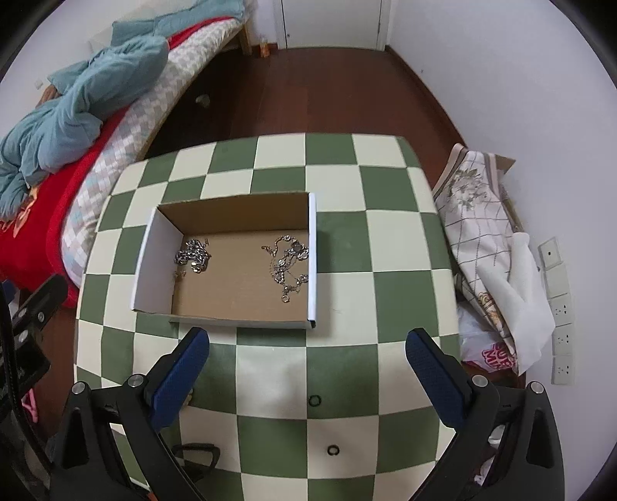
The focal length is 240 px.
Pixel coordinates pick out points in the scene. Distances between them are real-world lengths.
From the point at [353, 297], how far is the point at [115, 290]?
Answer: about 0.334 meters
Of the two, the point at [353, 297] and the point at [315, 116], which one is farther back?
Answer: the point at [315, 116]
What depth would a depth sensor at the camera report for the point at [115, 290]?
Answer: about 0.266 meters
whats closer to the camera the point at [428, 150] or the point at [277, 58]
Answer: the point at [428, 150]
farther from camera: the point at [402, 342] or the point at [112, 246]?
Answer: the point at [112, 246]
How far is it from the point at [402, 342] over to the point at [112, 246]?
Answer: about 0.441 meters
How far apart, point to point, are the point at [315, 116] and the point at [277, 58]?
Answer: about 0.984 meters
